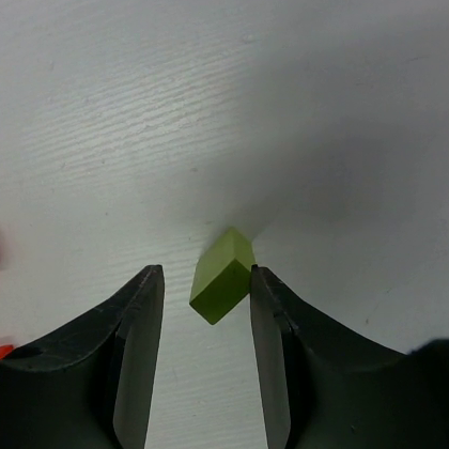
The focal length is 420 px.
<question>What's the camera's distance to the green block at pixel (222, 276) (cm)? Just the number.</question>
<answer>16</answer>
